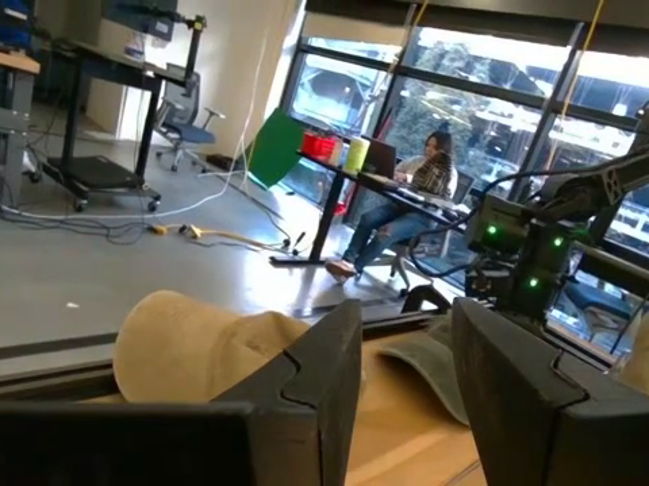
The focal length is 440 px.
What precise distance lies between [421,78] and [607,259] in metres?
3.310

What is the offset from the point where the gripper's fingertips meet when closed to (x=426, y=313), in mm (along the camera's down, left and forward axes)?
(91, -140, 563)

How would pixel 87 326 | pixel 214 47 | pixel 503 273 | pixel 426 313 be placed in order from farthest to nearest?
pixel 214 47, pixel 87 326, pixel 426 313, pixel 503 273

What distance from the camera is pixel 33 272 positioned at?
2.114m

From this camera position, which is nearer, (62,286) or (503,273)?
(503,273)

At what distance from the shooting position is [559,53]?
3218mm

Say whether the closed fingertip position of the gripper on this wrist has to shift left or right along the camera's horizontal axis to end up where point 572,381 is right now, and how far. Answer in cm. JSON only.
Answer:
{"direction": "right", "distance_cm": 1.7}

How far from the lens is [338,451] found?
8.0cm

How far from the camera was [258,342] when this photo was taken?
0.368 m

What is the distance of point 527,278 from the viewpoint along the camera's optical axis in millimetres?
542

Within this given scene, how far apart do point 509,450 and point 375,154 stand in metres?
2.827

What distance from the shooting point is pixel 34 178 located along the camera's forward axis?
9.954 feet

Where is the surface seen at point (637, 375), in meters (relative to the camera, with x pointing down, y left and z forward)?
(0.145, -0.340, 0.440)

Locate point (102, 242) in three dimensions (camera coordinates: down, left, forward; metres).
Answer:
(-0.002, 1.256, 2.606)

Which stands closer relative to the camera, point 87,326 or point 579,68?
point 87,326

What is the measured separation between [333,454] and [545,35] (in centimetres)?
399.5

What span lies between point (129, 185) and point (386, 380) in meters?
2.996

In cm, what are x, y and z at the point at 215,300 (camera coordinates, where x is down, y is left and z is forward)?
(30.6, 56.8, 237.6)

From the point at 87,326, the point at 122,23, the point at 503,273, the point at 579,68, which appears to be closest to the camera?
the point at 503,273

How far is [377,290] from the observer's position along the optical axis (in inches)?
128.74

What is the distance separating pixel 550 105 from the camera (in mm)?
3267

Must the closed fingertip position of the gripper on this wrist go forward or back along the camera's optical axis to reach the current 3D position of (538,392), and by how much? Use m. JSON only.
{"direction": "back", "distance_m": 0.047}

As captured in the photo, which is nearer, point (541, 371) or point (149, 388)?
point (541, 371)

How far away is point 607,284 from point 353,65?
12.753 feet

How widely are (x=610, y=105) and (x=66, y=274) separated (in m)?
3.598

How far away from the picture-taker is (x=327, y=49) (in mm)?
4634

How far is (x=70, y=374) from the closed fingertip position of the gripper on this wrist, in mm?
318
